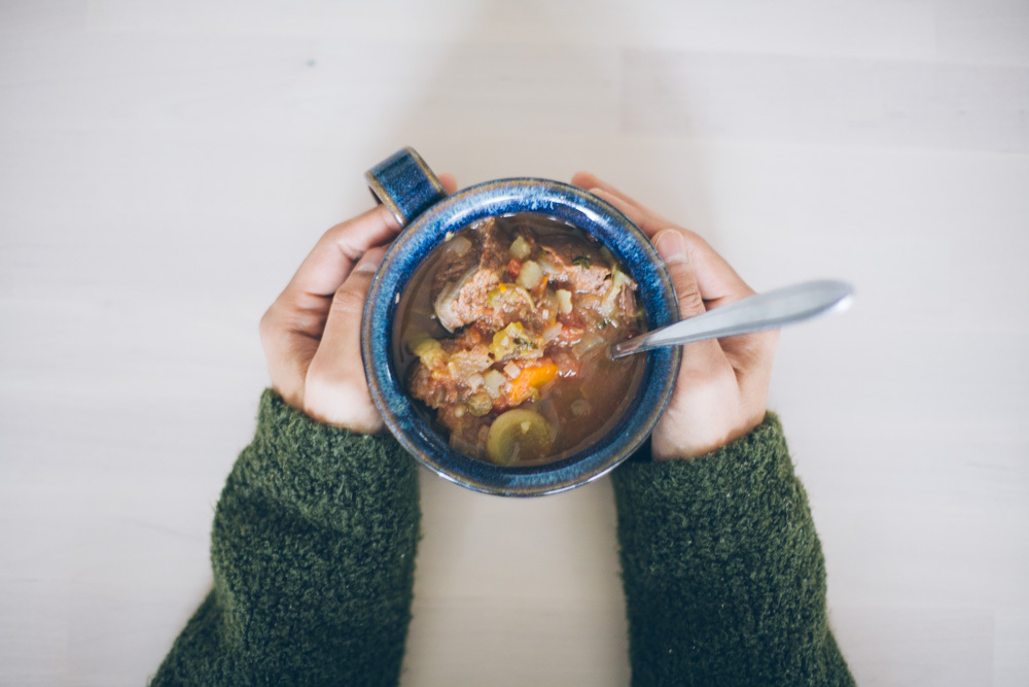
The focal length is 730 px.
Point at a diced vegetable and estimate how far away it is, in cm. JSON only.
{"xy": [518, 437], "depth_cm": 30.4}
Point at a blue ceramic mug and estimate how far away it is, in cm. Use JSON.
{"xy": [426, 237], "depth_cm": 29.2}
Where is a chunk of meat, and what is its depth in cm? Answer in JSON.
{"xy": [470, 275], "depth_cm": 30.3}
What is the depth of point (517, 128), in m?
0.399
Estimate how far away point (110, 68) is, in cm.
40.7
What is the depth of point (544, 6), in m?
0.404
